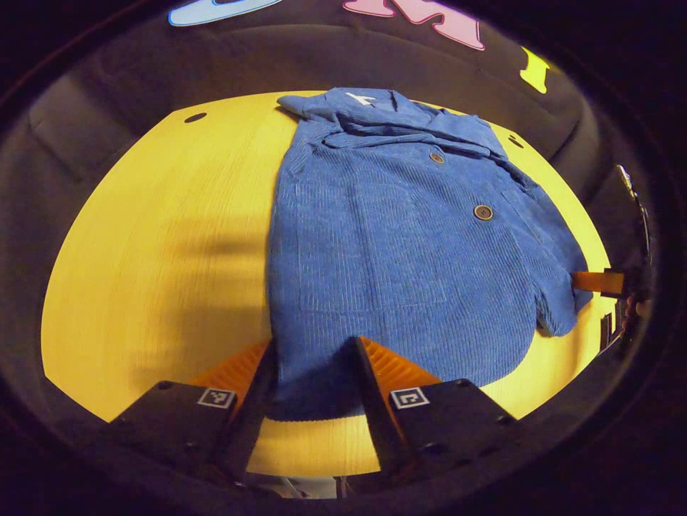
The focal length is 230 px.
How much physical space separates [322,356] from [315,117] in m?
0.34

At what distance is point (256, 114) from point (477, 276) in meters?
0.46

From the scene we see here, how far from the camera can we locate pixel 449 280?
169 mm

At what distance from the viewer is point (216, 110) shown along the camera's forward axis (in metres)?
0.35

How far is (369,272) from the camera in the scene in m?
0.17

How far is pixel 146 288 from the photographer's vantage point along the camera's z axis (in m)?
0.15

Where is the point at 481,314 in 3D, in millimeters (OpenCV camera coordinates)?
(111, 49, 153)

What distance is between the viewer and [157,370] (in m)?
0.11

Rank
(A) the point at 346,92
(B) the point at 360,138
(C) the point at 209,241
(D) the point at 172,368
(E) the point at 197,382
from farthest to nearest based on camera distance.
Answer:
(A) the point at 346,92
(B) the point at 360,138
(C) the point at 209,241
(D) the point at 172,368
(E) the point at 197,382

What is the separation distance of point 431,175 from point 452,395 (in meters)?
0.23

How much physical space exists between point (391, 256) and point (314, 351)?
0.316 ft

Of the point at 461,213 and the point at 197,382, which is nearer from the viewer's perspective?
the point at 197,382

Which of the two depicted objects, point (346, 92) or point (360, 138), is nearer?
point (360, 138)

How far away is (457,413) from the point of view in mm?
54

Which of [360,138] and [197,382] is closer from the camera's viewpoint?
[197,382]

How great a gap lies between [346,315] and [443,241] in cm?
11.3

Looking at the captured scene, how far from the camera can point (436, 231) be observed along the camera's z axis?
194mm

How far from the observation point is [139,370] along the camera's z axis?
4.28 inches

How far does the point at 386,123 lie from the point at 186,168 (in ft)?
0.93

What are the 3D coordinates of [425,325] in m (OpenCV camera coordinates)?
(0.059, 0.053, 0.148)

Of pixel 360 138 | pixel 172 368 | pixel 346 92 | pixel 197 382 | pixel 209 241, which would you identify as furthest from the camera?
pixel 346 92

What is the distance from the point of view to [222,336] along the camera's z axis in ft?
0.46

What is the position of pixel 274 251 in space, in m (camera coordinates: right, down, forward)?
(-0.052, -0.005, 0.168)
